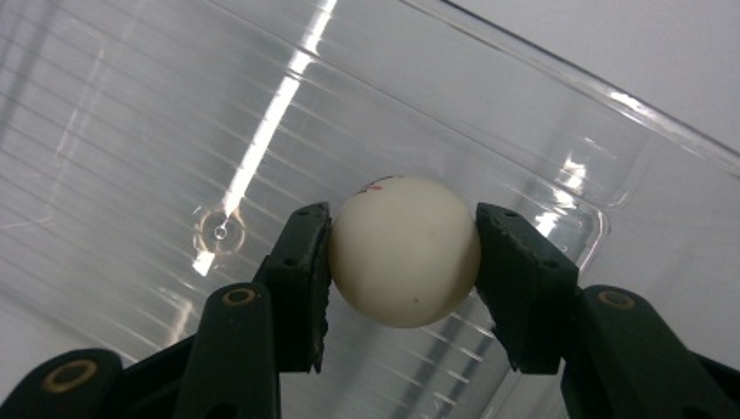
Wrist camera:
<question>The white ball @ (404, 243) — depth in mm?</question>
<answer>80 mm</answer>
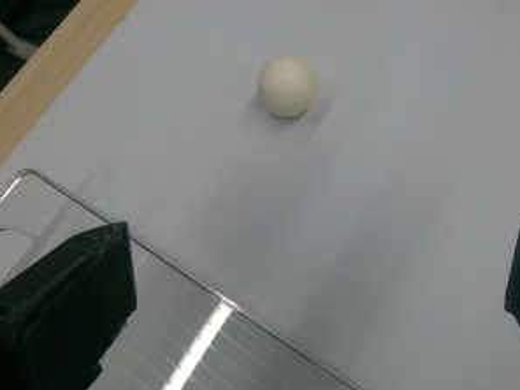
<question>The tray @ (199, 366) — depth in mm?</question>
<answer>230 mm</answer>
